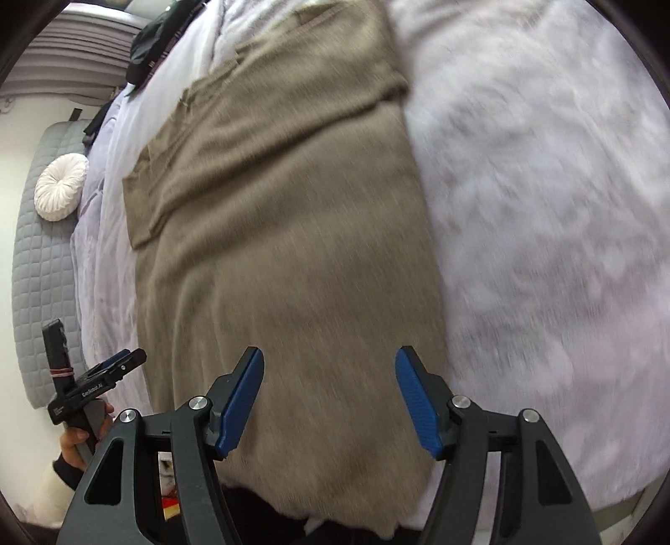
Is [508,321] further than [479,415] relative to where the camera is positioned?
Yes

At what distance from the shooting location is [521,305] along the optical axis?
10.6cm

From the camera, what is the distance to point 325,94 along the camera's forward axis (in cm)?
15.7

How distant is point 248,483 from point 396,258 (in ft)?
0.853

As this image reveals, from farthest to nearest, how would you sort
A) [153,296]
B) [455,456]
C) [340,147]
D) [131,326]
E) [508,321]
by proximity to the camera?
[131,326]
[153,296]
[340,147]
[508,321]
[455,456]

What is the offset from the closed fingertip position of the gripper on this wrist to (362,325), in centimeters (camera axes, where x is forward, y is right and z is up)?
(1.8, 1.8, 1.3)

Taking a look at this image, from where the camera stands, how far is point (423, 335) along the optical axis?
0.130 meters

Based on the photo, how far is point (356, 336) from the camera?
0.150 metres

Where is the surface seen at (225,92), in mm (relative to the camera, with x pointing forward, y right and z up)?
(220, -122, 223)

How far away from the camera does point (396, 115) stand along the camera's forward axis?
0.131 metres

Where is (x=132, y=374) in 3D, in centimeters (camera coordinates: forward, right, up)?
(36.4, -37.8, -17.2)

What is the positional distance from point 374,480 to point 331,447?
0.039m

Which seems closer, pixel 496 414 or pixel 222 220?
pixel 496 414

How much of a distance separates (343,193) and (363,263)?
0.046m

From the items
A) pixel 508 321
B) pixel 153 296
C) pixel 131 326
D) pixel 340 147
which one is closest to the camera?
pixel 508 321

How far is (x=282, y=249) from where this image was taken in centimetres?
17.6

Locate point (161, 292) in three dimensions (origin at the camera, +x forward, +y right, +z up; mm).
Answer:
(268, -209, -10)

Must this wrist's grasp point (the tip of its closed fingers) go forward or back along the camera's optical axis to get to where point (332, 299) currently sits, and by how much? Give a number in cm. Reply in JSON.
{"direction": "forward", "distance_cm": 2.8}

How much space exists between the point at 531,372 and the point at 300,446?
16.5cm

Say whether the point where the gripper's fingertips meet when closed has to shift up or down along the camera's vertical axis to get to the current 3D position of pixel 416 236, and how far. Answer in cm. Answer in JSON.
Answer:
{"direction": "up", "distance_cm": 6.2}

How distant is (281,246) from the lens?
176mm

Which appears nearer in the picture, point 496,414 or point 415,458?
point 496,414

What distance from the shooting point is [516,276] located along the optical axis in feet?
0.353

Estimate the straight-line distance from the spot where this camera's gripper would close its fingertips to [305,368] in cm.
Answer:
4.7

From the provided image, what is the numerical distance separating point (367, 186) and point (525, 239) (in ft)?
0.313

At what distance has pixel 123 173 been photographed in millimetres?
370

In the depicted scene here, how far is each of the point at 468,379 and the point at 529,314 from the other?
4.8 centimetres
